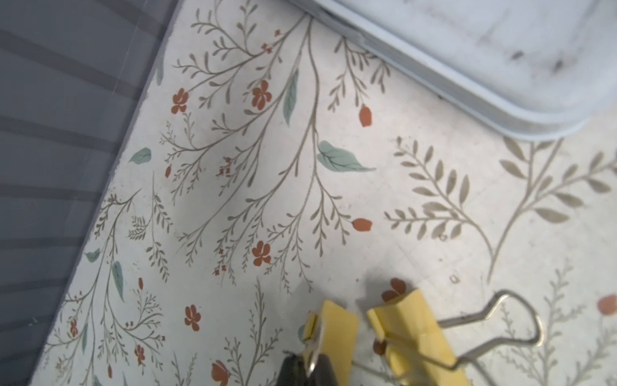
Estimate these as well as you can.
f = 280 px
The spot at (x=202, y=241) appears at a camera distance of 18.7 cm.
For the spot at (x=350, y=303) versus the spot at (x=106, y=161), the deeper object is the spot at (x=106, y=161).
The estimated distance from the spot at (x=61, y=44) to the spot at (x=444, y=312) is 29.9 cm.
